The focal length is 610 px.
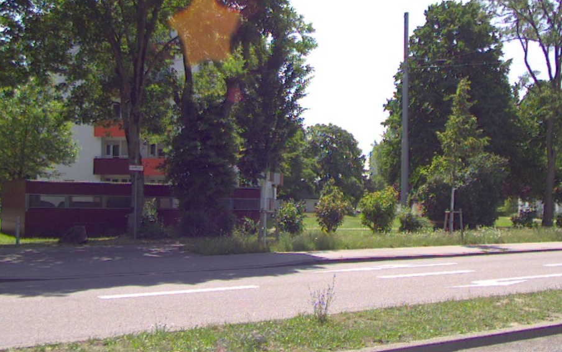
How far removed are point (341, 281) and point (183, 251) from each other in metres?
6.68

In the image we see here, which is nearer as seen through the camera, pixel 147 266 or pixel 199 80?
pixel 147 266

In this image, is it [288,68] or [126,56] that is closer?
[288,68]

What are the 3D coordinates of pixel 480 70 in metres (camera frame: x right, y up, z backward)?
(12.99, 6.65, -41.41)

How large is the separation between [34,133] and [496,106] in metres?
26.0

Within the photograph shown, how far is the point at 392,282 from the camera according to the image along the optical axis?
1104 cm

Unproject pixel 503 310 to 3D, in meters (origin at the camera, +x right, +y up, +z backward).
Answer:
(2.73, -1.59, -7.74)

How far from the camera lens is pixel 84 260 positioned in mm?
14329

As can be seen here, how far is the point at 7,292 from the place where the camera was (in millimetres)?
9177

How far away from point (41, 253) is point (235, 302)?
3652mm

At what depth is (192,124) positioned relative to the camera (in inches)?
957

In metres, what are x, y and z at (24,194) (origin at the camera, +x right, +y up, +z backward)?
(-10.10, -0.68, -23.35)

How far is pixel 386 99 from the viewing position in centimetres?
4056

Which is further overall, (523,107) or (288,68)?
(523,107)

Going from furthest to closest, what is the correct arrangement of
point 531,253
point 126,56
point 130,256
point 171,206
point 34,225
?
point 171,206, point 126,56, point 531,253, point 130,256, point 34,225

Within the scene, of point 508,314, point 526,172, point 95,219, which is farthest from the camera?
point 526,172

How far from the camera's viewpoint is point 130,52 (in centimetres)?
2181

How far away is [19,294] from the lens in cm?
905

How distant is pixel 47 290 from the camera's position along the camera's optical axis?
9493mm

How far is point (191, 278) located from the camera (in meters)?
11.6

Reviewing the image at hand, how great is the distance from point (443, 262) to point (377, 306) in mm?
8496

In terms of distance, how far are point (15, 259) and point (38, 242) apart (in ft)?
1.50

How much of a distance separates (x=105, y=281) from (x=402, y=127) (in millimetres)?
27805
